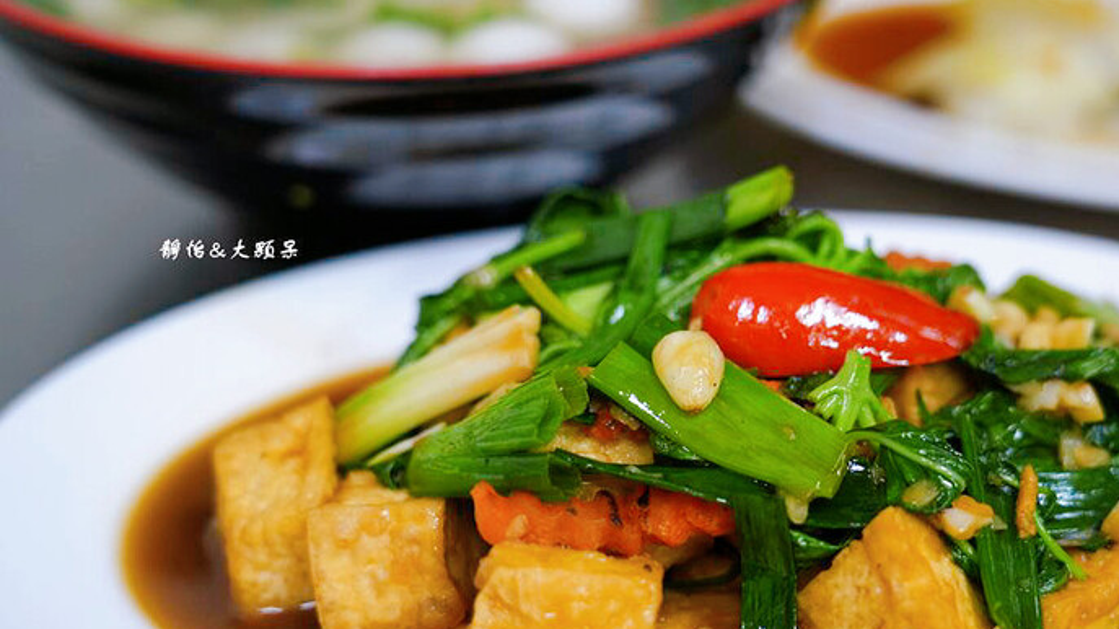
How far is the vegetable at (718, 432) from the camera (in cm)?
41.9
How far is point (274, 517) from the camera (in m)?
0.429
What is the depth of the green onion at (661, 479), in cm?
41.1
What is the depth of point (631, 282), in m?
0.444
